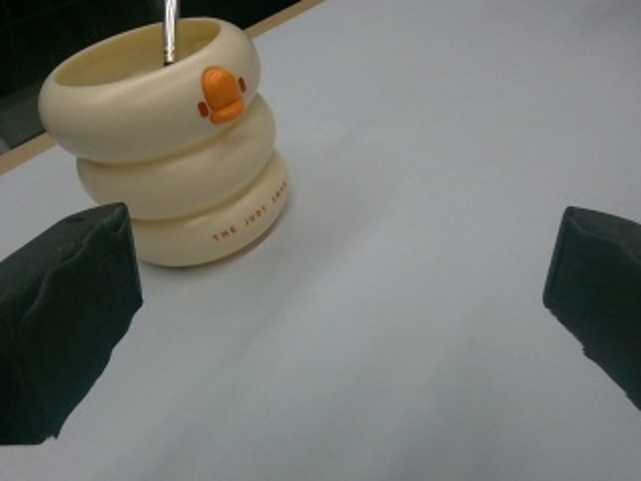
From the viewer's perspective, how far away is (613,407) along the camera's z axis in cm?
14.3

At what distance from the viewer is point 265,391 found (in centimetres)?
16.8

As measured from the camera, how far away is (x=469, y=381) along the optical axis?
0.158 m

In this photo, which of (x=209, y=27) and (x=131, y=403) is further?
(x=209, y=27)

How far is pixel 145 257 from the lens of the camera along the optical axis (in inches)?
8.63

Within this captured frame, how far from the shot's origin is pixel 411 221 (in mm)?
227

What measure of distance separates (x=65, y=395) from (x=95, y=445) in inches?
4.64

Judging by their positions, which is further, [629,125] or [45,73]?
[45,73]

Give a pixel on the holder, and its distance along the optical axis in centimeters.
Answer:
(171, 151), 18.0 centimeters

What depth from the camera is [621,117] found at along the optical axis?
0.867 ft

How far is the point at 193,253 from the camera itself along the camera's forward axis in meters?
0.213

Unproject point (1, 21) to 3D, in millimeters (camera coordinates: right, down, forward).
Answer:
(-1019, -700, 1352)

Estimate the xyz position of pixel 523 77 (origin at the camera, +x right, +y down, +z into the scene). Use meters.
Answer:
(0.151, -0.121, 0.325)

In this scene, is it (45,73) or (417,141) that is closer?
(417,141)

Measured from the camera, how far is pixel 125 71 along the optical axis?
231 millimetres

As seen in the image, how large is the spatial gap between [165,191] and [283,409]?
104mm

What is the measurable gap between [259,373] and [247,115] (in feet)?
0.375

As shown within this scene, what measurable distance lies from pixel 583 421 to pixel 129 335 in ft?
0.606
